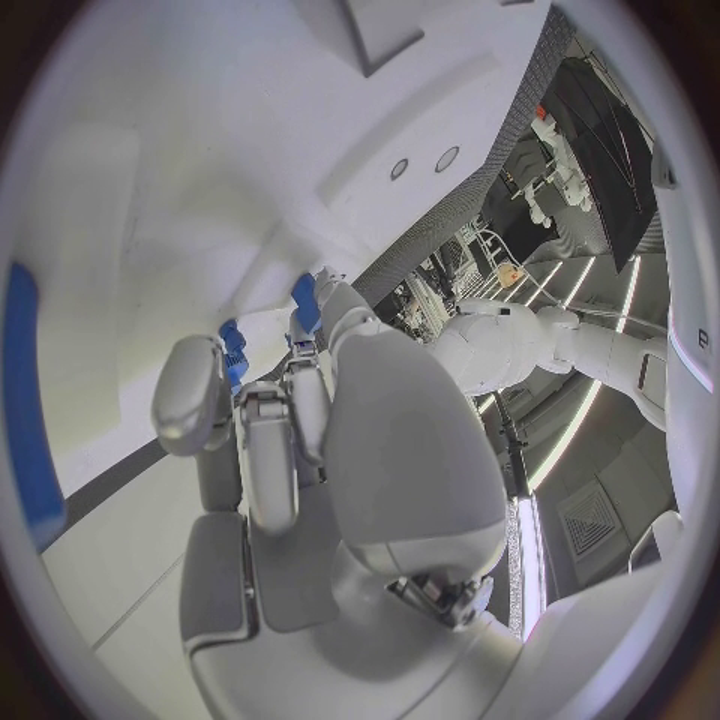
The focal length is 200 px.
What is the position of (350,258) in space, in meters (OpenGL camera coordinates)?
(-0.003, 0.071, -0.169)

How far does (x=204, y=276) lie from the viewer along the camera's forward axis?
70 mm

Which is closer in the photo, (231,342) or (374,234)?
(231,342)

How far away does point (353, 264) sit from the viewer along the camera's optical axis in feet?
0.604

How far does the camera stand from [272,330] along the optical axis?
185 millimetres

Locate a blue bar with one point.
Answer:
(30, 396)

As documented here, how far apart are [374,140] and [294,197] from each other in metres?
0.040

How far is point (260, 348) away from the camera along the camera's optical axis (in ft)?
0.650

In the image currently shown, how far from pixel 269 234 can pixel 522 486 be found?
79.3 cm

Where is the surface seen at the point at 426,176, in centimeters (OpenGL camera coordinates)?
(5.3, 10.7, -11.9)

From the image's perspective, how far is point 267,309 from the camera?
5.60 inches

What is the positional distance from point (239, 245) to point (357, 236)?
0.094m

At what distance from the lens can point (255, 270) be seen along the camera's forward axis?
3.74 inches

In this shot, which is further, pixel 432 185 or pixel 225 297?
pixel 432 185

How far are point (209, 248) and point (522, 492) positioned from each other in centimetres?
80.7

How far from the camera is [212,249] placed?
0.063 meters

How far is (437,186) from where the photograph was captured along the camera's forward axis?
0.144 metres
